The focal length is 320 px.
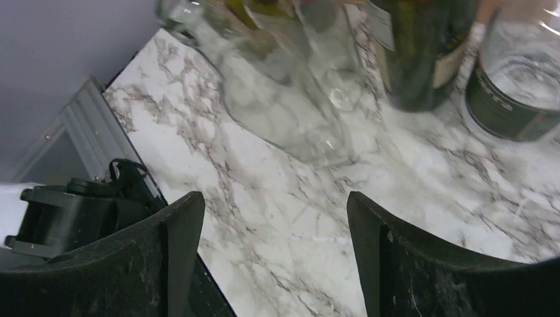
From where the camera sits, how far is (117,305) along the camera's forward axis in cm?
7.4

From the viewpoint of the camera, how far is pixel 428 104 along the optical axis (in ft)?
1.01

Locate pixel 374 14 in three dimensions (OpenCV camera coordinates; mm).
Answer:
(62, -93, 202)

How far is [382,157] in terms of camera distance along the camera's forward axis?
34.1 centimetres

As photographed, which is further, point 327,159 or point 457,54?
point 327,159

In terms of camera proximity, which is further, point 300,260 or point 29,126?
point 29,126

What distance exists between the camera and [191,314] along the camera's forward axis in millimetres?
386

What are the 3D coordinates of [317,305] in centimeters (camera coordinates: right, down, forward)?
(4.0, 15.7, 33.4)

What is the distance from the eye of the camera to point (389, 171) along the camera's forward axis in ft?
1.10

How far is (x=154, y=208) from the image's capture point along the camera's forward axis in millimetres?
438

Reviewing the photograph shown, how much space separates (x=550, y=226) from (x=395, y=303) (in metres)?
0.28

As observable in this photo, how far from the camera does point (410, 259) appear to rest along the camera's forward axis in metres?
0.07

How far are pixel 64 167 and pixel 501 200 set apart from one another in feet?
2.07

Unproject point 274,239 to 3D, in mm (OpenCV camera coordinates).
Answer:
(-7, 94, 369)

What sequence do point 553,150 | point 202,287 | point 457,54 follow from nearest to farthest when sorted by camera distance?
1. point 457,54
2. point 553,150
3. point 202,287

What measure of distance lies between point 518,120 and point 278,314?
0.29 metres

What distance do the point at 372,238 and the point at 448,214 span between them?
0.792 feet

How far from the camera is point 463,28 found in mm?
200

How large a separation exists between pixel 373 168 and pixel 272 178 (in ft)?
0.40

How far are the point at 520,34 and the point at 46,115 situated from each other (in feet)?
2.19

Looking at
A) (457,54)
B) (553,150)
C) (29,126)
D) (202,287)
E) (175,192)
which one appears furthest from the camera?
(29,126)

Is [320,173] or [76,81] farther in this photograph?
[76,81]

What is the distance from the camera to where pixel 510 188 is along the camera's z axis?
0.29 m
